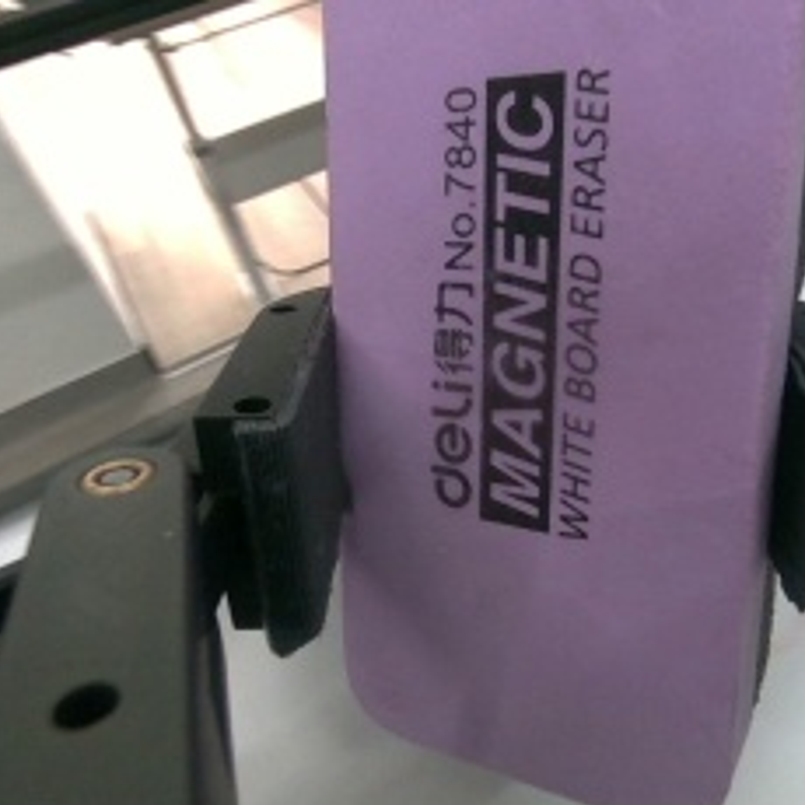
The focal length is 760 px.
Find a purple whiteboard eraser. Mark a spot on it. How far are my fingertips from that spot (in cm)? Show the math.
Where the fingertips would meet: at (523, 387), depth ≈ 10.8 cm
Purple whiteboard eraser: at (575, 138), depth ≈ 8.1 cm
Ahead = object depth - fingertip depth = 8.1 - 10.8 = -2.7 cm
Right of the fingertips ≈ 0.4 cm
Down from the fingertips ≈ -2.6 cm
Straight-line distance = √(ahead² + right² + down²) = √((-2.7)² + 0.4² + (-2.6)²) = 3.8 cm
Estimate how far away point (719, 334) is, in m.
0.081
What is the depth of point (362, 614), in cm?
10.9
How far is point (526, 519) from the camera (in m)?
0.095
